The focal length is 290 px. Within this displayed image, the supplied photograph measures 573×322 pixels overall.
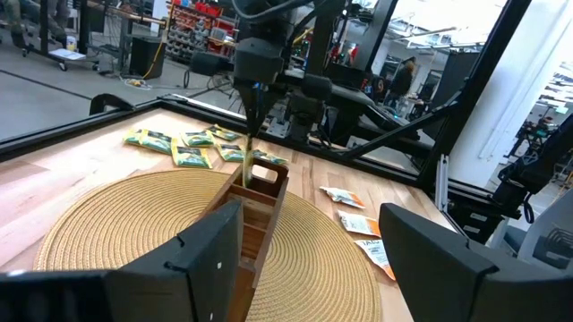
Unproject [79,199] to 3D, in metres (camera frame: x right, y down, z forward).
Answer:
(-0.237, 0.041, 0.324)

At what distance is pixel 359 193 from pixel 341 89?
0.439 meters

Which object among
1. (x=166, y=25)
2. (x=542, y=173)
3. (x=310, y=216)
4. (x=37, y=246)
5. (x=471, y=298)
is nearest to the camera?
(x=471, y=298)

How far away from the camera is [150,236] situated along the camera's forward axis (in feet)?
0.992

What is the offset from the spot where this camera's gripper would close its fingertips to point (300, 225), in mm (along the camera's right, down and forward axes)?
(6, 67, 297)

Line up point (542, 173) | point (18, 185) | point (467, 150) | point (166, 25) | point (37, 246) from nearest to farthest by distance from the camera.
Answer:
point (37, 246), point (18, 185), point (542, 173), point (467, 150), point (166, 25)

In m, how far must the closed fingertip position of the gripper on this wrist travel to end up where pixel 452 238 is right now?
0.047

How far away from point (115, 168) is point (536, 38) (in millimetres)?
3152

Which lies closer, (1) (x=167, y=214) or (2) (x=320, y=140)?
(1) (x=167, y=214)

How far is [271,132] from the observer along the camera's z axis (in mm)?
732

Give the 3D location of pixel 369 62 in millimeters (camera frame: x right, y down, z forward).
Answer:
(284, -361, 1022)

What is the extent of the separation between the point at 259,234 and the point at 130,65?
12.293ft

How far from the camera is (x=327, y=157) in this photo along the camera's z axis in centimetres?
73.7

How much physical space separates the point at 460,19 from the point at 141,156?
4.116 meters

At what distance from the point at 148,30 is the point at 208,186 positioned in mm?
3987

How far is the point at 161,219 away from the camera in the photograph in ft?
1.092

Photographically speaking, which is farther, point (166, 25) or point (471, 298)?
point (166, 25)

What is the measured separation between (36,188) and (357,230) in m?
0.411

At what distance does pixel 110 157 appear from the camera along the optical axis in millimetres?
424

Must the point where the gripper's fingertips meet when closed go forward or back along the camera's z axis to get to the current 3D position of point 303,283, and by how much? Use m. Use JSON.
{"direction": "forward", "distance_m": 0.197}

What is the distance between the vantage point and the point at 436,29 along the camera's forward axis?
3566 mm

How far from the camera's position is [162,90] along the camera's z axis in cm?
316.3

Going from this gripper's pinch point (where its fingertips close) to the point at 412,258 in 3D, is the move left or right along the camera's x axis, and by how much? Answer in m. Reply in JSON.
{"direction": "right", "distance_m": 0.026}

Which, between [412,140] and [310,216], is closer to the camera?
[310,216]

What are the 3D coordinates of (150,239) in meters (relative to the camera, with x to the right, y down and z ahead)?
(-0.144, 0.078, 0.300)

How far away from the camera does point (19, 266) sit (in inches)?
9.17

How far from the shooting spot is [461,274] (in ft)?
0.214
